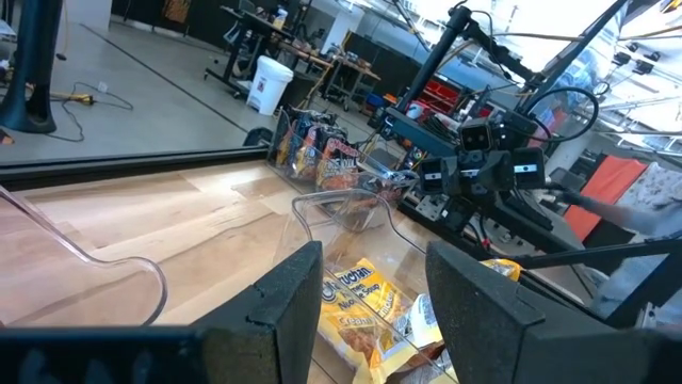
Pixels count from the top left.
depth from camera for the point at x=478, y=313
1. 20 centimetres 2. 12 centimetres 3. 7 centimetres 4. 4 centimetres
3
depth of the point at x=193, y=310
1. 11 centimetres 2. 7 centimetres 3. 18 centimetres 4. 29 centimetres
4
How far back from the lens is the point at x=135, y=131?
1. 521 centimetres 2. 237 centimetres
2
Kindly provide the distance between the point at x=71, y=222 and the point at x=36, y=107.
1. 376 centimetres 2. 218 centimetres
2
